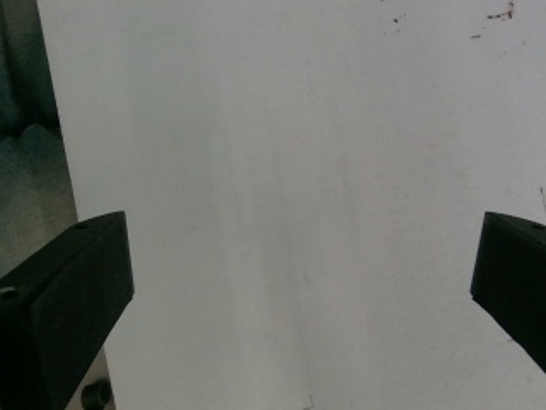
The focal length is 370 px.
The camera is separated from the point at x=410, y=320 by 18.6 centimetres.
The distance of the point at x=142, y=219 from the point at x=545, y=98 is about 21.4 centimetres.
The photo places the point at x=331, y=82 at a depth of 19.2 centimetres.
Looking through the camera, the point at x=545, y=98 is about 18.7 centimetres away.
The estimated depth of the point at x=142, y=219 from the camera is 19.4 centimetres.
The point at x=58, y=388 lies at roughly 6.5 centimetres from the camera.
